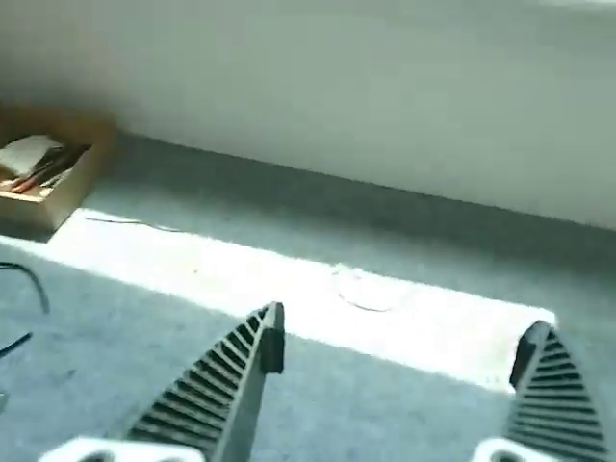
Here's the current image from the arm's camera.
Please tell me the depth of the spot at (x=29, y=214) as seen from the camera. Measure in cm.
48.9cm

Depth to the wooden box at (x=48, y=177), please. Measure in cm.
53.2cm

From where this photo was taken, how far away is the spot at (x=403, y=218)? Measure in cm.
51.9cm

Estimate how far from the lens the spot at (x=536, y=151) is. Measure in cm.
47.6cm

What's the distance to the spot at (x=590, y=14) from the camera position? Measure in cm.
36.9cm

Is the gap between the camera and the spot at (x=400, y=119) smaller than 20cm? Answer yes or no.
no

